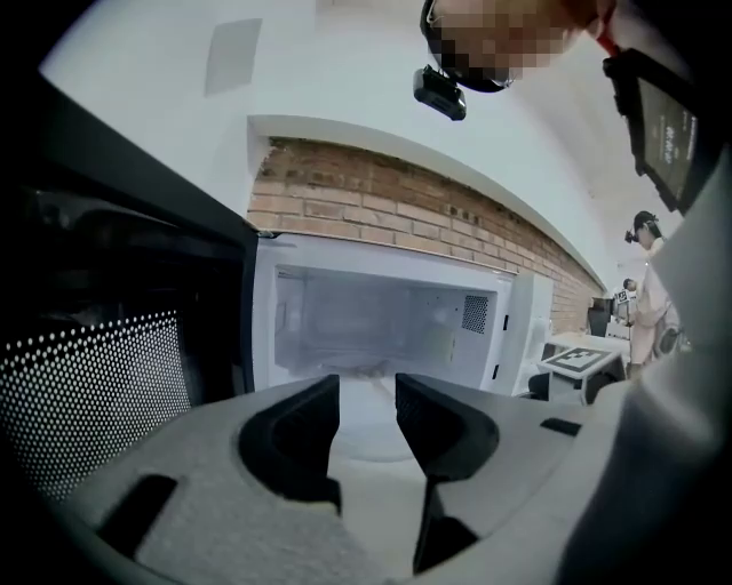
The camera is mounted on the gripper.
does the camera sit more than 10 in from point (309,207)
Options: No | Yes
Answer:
Yes
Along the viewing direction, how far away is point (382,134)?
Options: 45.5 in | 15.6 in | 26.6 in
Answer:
15.6 in
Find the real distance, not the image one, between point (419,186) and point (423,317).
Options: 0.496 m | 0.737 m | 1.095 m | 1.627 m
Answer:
0.496 m
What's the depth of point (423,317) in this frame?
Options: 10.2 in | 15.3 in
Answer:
15.3 in
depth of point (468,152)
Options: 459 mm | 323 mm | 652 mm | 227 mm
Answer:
459 mm
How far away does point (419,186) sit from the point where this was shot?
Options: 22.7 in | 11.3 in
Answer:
22.7 in
